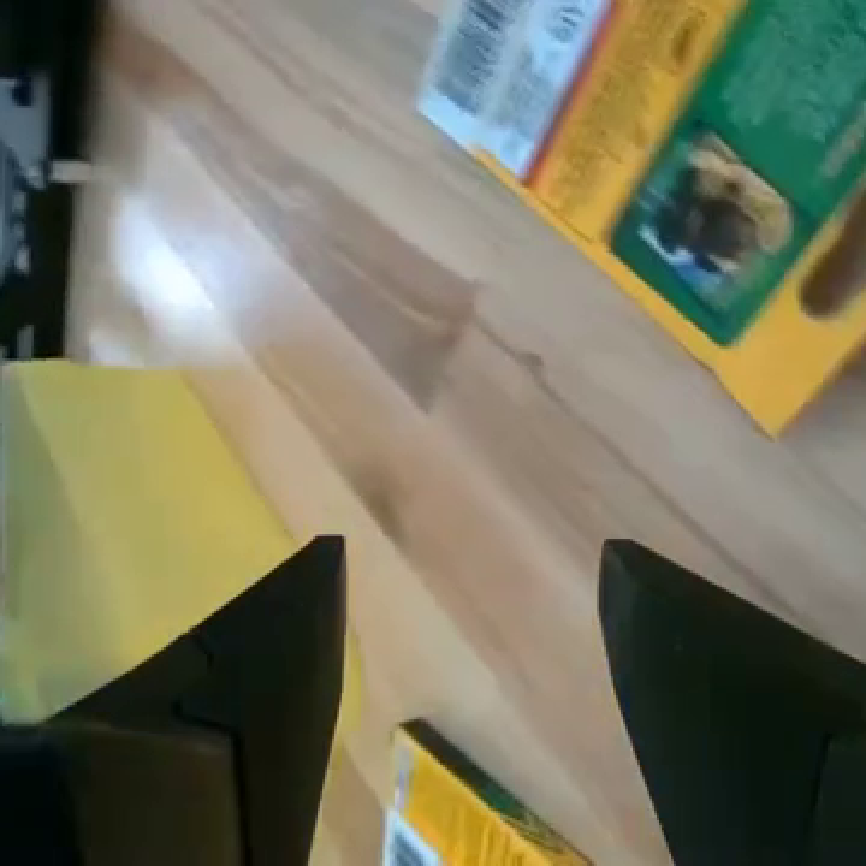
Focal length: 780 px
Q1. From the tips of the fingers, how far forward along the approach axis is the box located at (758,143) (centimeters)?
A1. 3.7

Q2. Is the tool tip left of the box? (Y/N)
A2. Y

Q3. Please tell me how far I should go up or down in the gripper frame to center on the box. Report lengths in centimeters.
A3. up: 5.6

